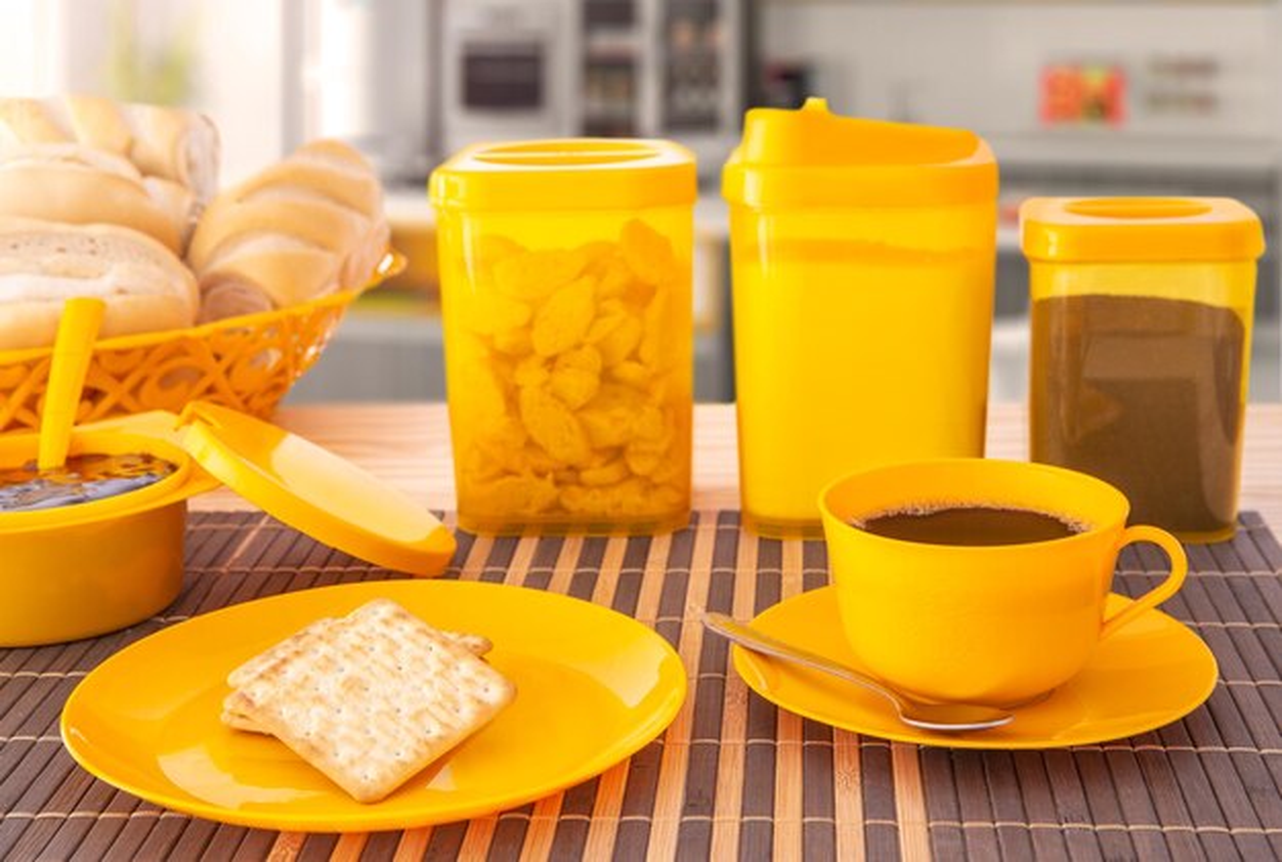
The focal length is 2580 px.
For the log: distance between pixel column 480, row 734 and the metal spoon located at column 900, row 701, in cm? 12.9 cm
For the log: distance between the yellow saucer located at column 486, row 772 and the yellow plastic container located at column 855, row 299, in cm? 29.2 cm
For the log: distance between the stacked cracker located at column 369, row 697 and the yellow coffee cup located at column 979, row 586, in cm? 18.5 cm
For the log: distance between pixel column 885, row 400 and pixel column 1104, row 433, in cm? 8.5 cm
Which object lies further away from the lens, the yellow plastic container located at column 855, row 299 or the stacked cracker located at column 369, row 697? the yellow plastic container
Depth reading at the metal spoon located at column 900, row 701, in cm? 79.3 cm
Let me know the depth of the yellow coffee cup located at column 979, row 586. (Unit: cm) 76.8 cm
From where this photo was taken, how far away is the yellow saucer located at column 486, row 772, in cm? 76.5 cm
